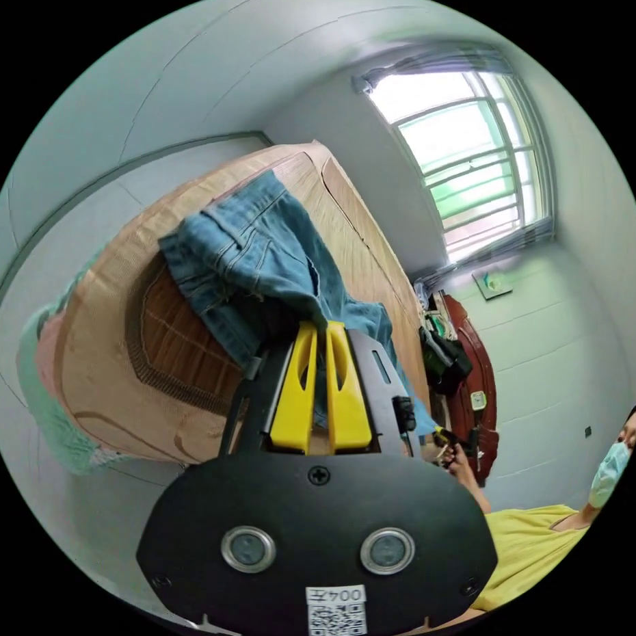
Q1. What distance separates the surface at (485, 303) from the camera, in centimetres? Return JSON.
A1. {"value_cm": 187.1}

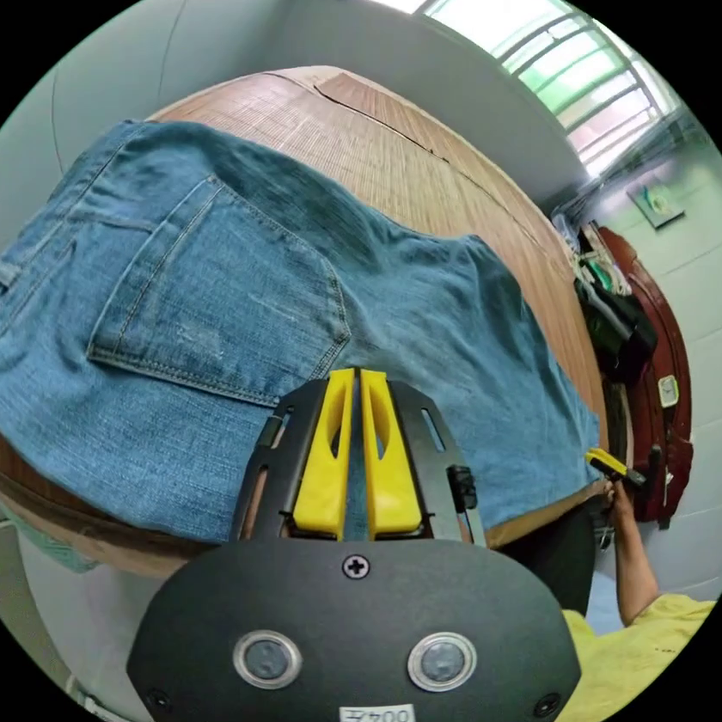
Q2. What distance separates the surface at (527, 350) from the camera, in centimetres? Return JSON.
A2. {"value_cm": 33.8}

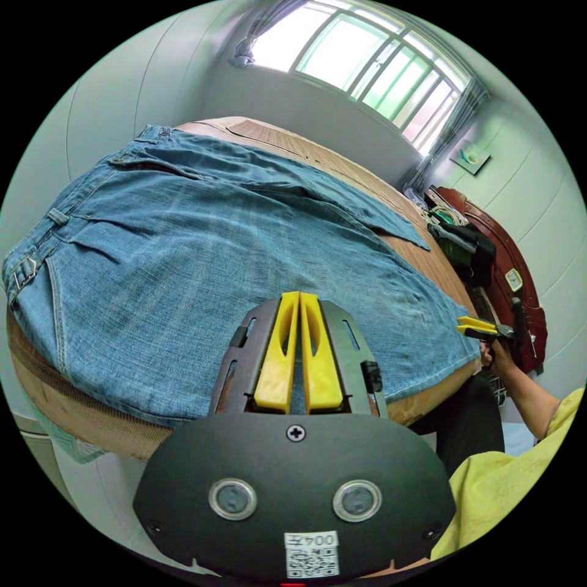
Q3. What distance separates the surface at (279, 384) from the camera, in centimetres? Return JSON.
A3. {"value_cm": 6.7}

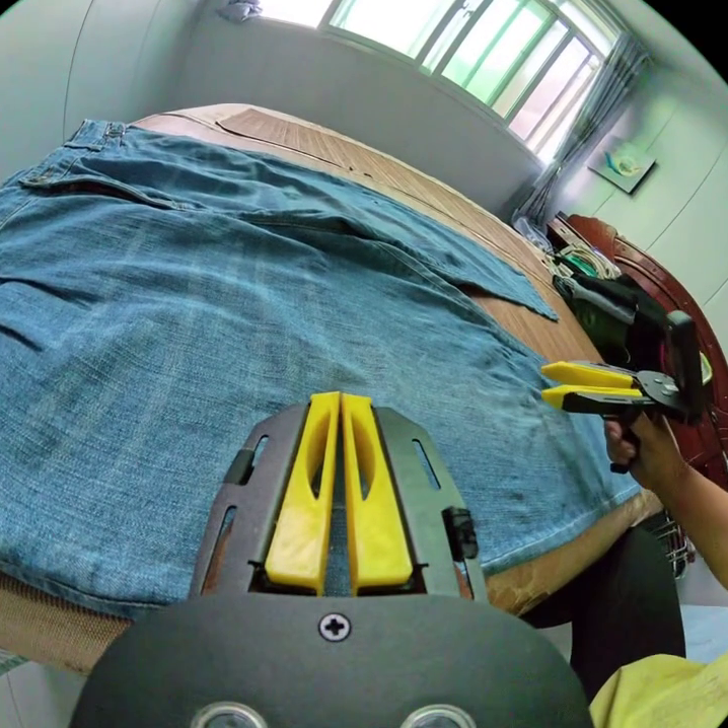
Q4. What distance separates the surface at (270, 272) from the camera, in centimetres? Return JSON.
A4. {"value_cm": 22.7}

